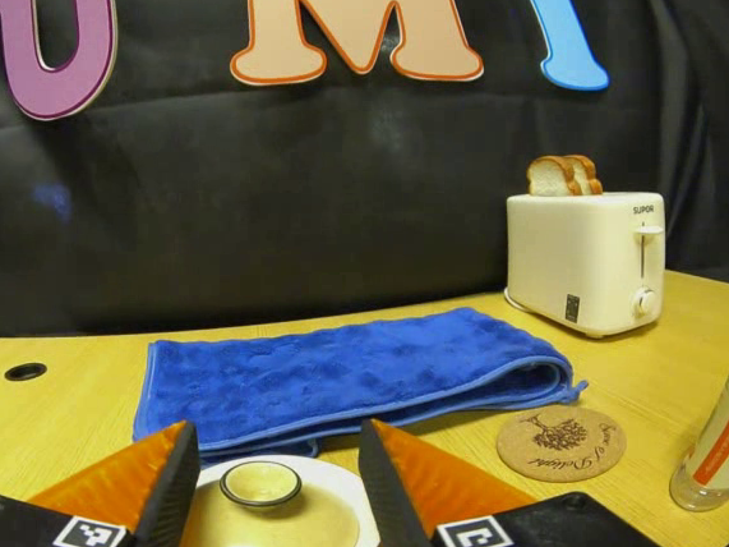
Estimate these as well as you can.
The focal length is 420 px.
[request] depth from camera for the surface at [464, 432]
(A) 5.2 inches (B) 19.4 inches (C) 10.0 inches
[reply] C
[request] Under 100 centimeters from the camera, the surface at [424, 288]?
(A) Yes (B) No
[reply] A
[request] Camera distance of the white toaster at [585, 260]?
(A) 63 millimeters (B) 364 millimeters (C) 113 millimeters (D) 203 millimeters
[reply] B
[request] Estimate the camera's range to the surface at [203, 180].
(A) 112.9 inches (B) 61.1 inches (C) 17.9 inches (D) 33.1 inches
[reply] C
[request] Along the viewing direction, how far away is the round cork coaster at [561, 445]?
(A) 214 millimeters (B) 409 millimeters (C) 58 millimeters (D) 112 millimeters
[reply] A
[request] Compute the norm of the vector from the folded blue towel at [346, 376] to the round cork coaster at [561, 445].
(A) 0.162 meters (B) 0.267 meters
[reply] A
